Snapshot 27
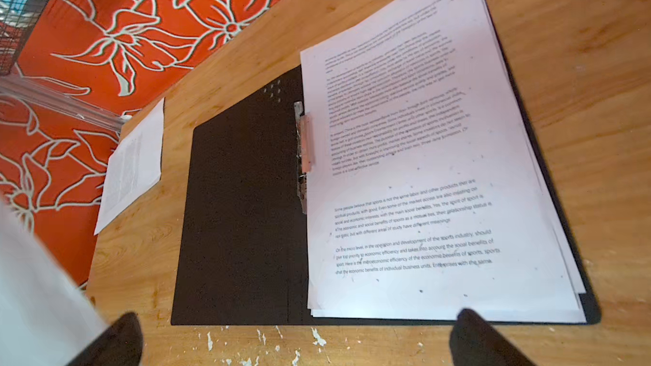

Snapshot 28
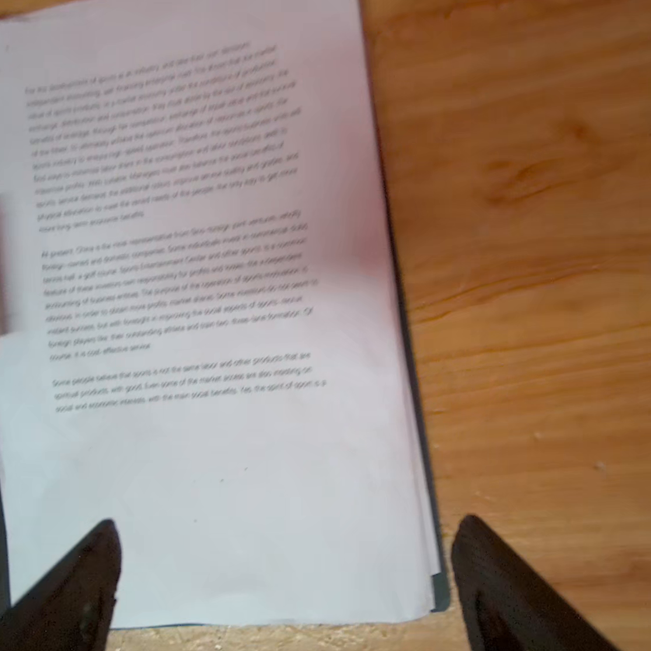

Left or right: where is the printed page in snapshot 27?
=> right
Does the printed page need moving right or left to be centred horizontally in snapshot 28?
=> right
